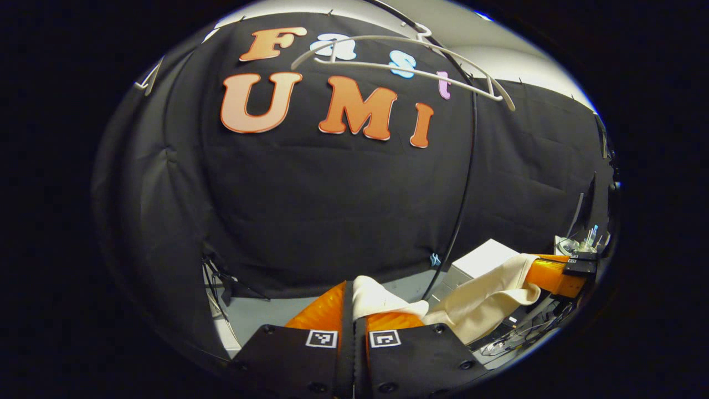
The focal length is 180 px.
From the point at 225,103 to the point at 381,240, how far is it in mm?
1120

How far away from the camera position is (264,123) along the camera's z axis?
0.571m

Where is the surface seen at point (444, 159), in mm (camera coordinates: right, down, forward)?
(544, -285, 944)

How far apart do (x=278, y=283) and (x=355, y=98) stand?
1.183 metres

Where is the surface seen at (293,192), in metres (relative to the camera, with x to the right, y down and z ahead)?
(-0.260, -0.046, 0.730)

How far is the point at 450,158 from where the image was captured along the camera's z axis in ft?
3.138

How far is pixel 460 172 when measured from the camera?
103.5cm

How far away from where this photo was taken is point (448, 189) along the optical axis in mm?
1048

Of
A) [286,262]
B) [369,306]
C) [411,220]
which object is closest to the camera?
[369,306]

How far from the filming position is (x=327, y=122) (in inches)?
26.14

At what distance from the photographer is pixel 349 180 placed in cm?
79.8

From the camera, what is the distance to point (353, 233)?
3.001 ft

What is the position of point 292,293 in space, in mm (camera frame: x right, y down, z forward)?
(-398, 674, 955)

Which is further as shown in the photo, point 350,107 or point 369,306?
point 350,107

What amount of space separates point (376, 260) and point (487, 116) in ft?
4.440

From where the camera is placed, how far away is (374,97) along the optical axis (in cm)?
67.2

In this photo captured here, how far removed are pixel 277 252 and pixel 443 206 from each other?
1068 millimetres

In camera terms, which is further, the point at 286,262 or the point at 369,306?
the point at 286,262

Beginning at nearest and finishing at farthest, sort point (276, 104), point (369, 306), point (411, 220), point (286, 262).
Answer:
point (369, 306)
point (276, 104)
point (286, 262)
point (411, 220)

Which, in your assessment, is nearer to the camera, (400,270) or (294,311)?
(294,311)

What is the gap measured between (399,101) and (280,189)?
724mm

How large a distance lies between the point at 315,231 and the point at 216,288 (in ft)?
2.896

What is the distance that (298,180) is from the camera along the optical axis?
71.8 cm
